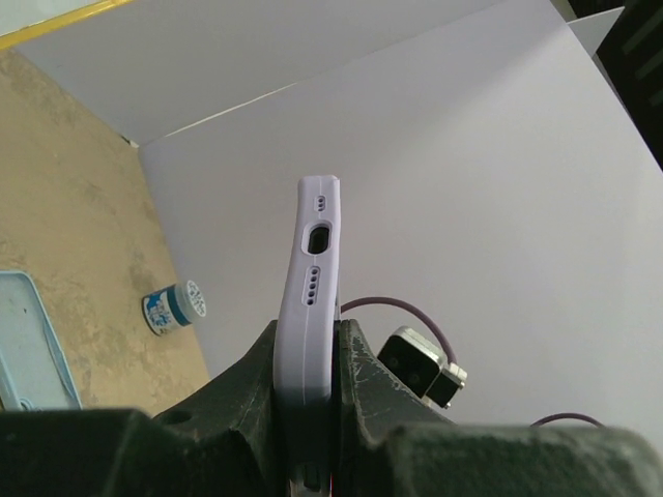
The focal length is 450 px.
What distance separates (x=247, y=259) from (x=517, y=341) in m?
0.512

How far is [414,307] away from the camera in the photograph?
0.801 m

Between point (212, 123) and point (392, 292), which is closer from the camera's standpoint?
point (392, 292)

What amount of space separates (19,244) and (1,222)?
26mm

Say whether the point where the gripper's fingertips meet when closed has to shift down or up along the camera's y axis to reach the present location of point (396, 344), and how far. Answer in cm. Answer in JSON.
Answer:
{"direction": "down", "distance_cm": 4.0}

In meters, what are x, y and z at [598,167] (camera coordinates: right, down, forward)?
(0.498, -0.152, 0.818)

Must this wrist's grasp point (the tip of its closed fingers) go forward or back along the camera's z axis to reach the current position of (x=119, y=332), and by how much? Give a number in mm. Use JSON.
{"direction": "forward", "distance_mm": 401}

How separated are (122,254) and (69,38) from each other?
30.7 cm

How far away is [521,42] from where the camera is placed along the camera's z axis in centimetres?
88.3

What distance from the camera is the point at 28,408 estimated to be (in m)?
0.362

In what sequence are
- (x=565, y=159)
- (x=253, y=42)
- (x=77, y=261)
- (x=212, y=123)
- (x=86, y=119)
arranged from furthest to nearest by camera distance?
(x=212, y=123) > (x=565, y=159) > (x=253, y=42) > (x=86, y=119) > (x=77, y=261)

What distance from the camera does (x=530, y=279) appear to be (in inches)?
31.17

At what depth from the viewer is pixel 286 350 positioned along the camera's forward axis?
9.4 centimetres

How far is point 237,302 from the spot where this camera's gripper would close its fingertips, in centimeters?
70.8

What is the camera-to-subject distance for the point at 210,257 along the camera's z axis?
0.853 meters

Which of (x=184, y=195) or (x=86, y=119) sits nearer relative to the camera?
(x=86, y=119)

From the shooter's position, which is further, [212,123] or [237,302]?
[212,123]

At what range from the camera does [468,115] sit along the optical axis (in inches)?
33.94

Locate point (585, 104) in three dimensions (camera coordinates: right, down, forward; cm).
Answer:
(49.0, -27.8, 84.5)

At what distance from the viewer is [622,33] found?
2.132m

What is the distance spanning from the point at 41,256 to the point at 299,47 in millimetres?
564

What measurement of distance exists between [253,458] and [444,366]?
0.255 metres

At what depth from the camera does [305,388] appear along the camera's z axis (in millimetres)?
90

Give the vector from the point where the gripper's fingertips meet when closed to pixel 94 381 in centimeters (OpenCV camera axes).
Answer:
(-24.3, 11.3, 31.9)

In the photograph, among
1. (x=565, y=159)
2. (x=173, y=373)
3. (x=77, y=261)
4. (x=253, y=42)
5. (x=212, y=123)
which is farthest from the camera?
(x=212, y=123)

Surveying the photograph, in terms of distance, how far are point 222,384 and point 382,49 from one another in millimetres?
935

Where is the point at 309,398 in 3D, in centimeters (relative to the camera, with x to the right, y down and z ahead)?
(-0.4, 3.0, 9.0)
